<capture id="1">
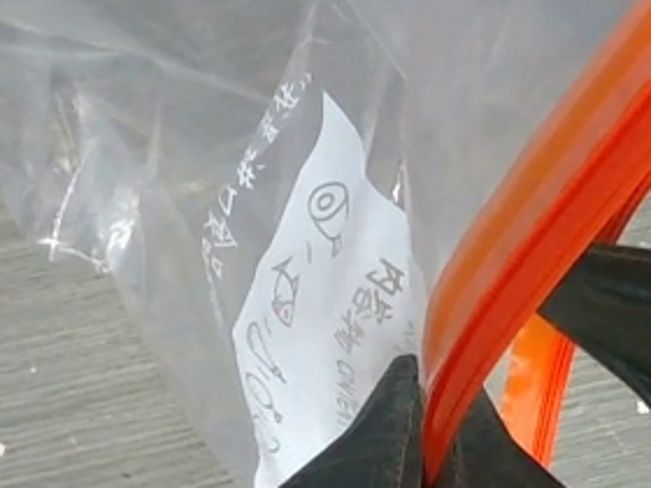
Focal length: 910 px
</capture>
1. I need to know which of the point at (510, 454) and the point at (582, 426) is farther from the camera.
point at (582, 426)
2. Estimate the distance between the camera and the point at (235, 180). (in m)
0.319
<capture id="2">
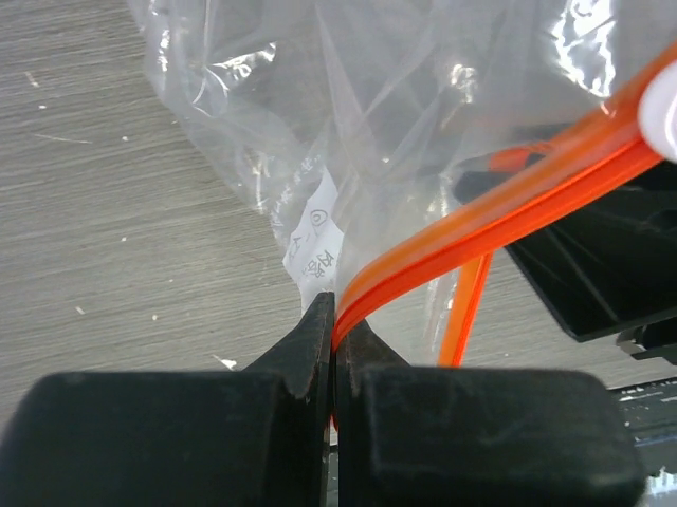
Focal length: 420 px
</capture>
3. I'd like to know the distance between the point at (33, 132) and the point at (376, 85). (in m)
0.241
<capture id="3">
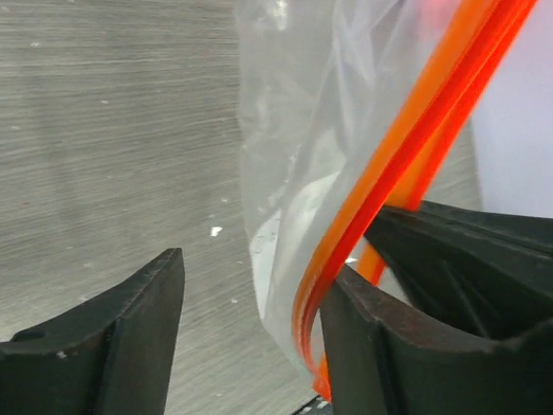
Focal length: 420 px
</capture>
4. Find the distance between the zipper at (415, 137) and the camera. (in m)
0.111
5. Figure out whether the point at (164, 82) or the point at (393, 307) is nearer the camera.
point at (393, 307)
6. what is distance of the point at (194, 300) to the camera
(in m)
0.328
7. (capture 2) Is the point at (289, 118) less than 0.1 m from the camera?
No
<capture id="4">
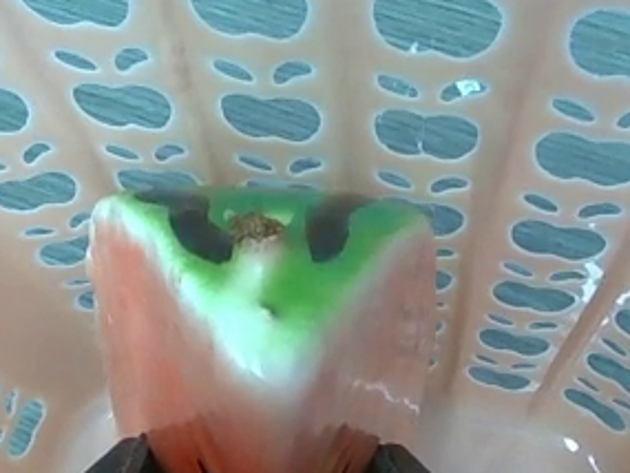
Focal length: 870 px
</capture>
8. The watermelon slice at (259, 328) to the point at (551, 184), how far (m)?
0.052
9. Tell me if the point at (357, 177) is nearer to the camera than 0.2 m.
Yes
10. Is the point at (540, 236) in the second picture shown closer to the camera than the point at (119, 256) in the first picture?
Yes
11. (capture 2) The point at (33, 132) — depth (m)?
0.283
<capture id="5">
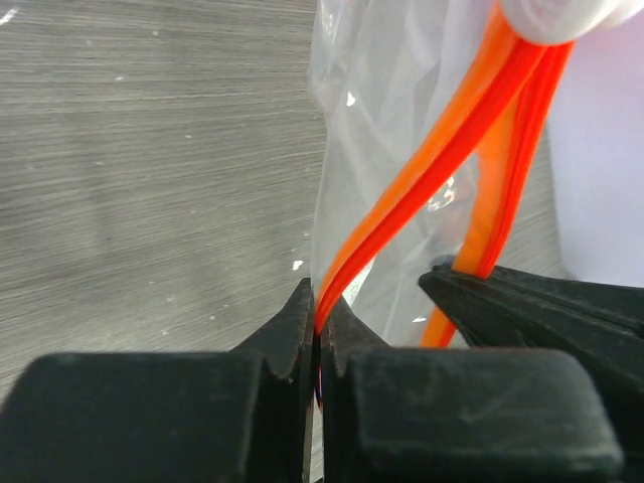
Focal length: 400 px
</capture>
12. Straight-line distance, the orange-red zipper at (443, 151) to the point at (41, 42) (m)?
0.252
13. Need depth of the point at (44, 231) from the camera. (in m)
0.227
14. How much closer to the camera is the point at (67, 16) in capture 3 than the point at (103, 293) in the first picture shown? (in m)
0.055
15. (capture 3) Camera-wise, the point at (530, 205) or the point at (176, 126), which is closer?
point at (176, 126)
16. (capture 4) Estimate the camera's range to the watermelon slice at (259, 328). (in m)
0.104
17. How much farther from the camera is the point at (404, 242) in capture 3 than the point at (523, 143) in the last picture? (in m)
0.058
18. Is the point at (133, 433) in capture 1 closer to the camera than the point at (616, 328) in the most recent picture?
No
